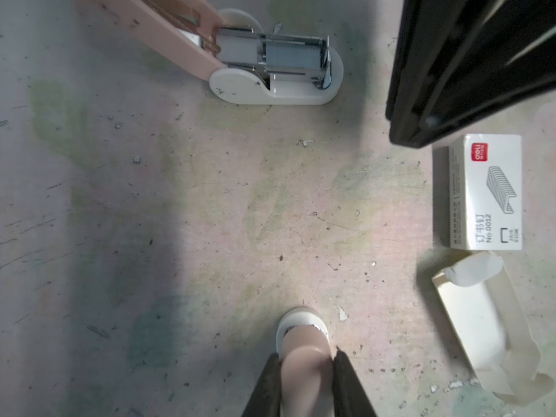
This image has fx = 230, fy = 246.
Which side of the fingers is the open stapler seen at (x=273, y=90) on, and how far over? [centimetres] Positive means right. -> -1.5
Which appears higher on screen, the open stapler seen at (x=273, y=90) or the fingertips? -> the open stapler seen at (x=273, y=90)
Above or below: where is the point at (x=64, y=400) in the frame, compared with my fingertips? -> below
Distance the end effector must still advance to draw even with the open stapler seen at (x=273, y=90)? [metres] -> 0.070
